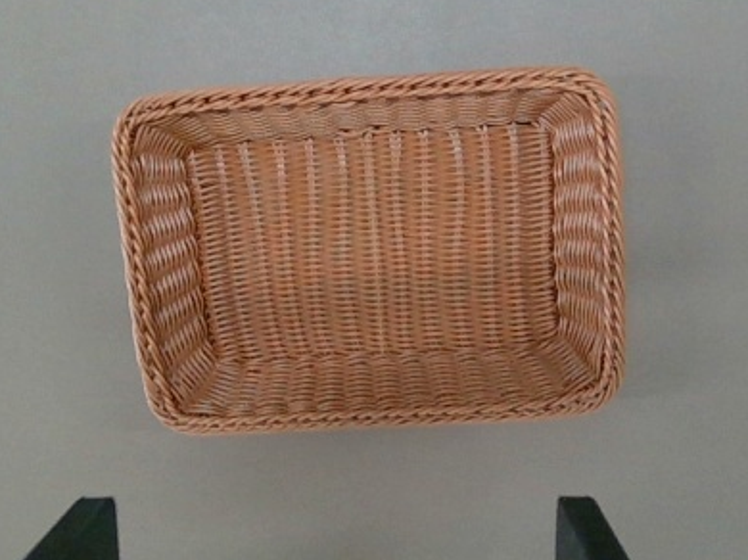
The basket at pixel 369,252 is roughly 9.4 inches across.
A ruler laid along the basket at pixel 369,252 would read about 13.4 inches.
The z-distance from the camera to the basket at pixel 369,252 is 22.5 inches.
